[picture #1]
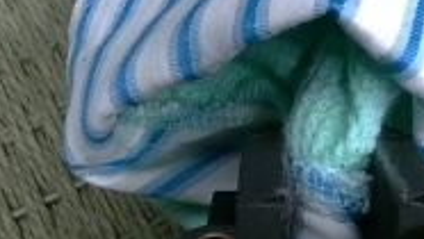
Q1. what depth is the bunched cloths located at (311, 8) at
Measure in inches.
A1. 2.9 inches

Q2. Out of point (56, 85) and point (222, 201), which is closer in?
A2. Point (222, 201)

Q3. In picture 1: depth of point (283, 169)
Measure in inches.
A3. 3.4 inches

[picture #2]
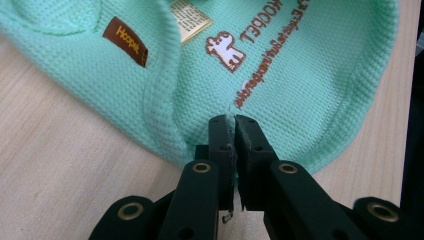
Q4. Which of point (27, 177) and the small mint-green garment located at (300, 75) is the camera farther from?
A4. The small mint-green garment located at (300, 75)

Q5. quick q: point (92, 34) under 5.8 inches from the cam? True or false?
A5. True

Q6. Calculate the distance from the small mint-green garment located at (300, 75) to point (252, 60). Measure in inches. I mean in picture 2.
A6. 1.1 inches

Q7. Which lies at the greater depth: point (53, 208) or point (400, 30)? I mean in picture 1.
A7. Point (53, 208)

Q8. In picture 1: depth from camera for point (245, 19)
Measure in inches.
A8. 3.1 inches

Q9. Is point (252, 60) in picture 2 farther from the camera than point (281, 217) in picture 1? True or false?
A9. True

